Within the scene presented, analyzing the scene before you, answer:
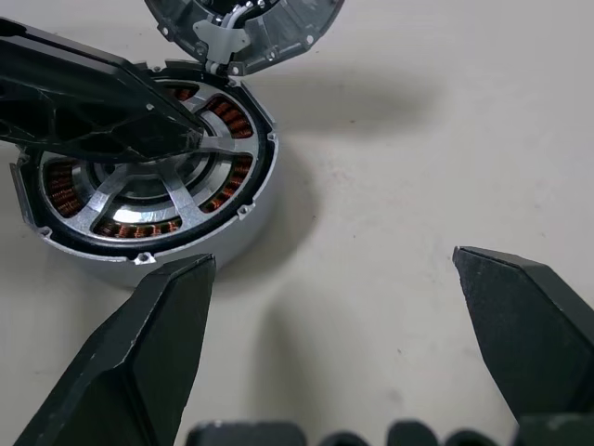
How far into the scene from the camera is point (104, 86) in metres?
0.10

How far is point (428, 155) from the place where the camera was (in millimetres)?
175

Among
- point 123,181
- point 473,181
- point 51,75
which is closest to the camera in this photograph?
point 51,75

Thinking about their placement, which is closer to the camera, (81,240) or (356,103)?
(81,240)

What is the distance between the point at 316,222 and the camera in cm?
15.3

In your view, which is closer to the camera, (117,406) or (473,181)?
(117,406)

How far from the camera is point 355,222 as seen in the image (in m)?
0.15

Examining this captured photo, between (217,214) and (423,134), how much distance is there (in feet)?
0.38

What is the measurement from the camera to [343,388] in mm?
120

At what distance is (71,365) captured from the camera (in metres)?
0.06

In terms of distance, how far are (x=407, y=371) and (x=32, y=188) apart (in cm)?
14.3

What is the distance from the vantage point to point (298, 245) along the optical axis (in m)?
0.15

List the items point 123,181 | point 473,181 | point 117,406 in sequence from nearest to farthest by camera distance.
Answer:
point 117,406 → point 123,181 → point 473,181

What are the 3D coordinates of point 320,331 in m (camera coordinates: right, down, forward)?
(0.009, 0.038, 0.130)

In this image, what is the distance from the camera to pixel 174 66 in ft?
0.49

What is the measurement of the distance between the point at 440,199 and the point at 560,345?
0.340ft

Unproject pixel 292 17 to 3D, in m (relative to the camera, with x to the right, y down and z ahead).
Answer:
(0.000, -0.075, 0.133)

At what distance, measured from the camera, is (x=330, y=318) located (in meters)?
0.13

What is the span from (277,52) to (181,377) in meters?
0.12

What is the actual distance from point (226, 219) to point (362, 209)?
6.1 centimetres

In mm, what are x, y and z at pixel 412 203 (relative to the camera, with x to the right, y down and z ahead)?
(51, -9, 159)

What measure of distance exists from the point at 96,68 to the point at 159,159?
1.37 inches

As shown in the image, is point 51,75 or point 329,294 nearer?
point 51,75
